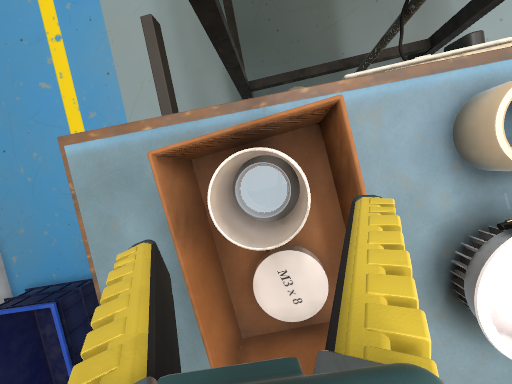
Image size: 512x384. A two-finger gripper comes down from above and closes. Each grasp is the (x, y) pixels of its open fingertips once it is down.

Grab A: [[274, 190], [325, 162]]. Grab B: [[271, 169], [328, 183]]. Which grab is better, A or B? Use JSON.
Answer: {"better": "A", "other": "slips"}

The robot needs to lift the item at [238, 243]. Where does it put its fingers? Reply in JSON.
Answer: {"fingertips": [[284, 212], [308, 229]]}

